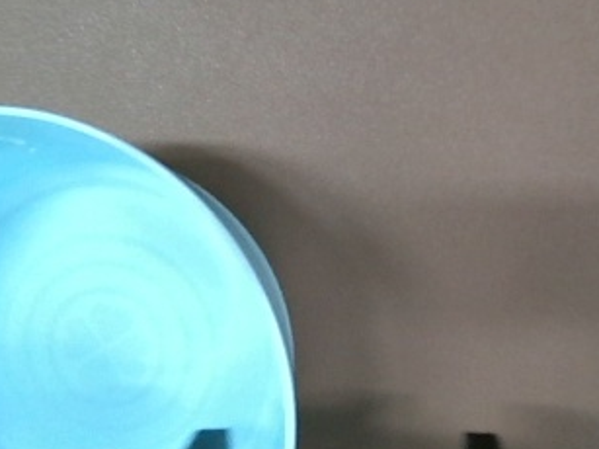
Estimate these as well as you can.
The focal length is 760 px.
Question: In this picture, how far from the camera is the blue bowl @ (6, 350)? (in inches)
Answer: approx. 7.9 inches

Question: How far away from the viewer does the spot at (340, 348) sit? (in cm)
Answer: approx. 18.9 centimetres

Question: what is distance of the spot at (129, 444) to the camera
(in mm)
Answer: approx. 198 millimetres

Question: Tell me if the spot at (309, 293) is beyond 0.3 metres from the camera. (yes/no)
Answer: no

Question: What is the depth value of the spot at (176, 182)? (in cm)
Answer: approx. 14.2 centimetres

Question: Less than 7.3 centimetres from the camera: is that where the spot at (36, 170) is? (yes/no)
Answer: no

